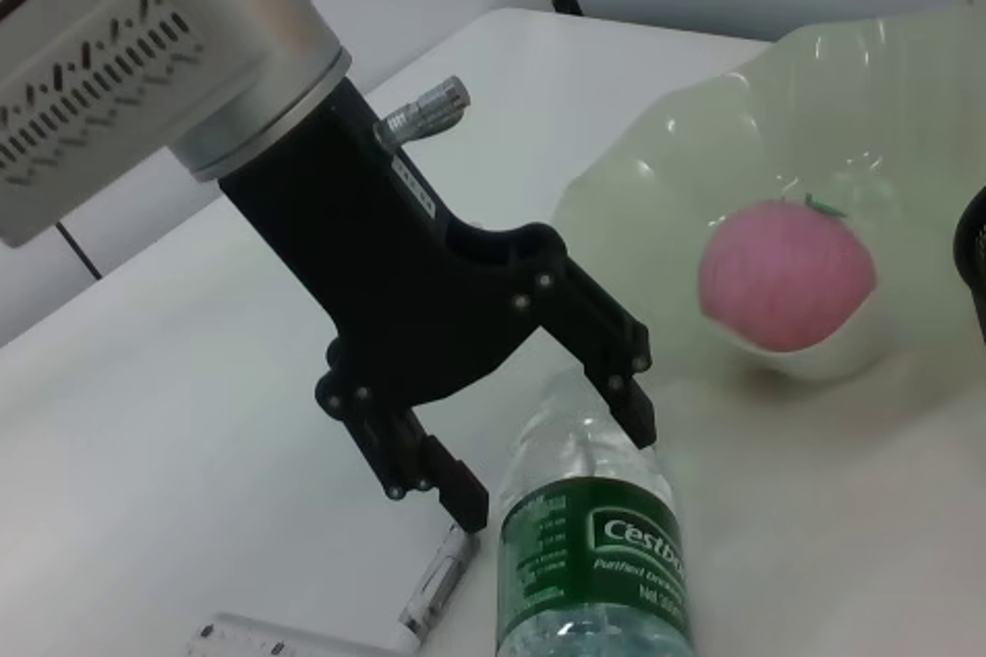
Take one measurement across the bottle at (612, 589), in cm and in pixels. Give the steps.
Actual span: about 5.4 cm
Edges: (500, 589), (684, 589)
Apparent span = 684 - 500 = 184 px
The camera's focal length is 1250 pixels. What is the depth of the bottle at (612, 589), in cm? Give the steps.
Depth = focal length * actual span / apparent span = 1250 * 5.4 / 184 = 36.7 cm
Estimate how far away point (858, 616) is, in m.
0.381
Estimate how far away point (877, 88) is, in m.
0.542
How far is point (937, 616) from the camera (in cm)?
36.9
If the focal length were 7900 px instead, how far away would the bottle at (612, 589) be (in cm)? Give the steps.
Depth = focal length * actual span / apparent span = 7900 * 5.4 / 184 = 231.8 cm
